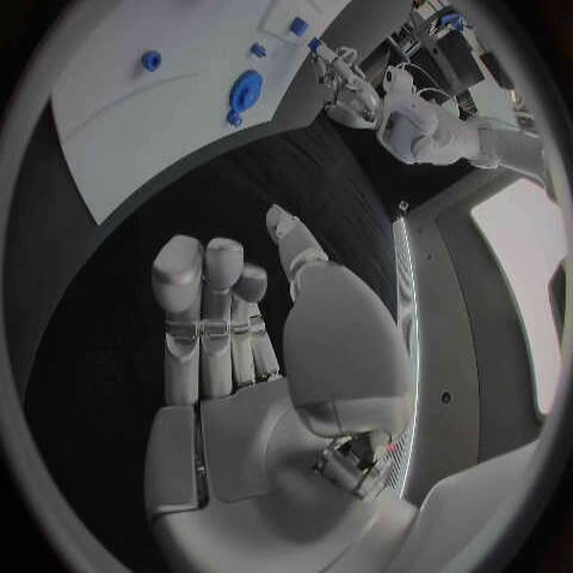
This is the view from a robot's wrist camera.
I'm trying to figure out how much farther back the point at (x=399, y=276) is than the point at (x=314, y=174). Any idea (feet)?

The point at (x=399, y=276) is farther by 1.5 feet.

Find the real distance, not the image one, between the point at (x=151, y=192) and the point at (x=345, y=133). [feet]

Best guess: 9.1 feet.

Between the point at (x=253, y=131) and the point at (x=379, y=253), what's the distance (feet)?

Roughly 5.9 feet in a straight line.

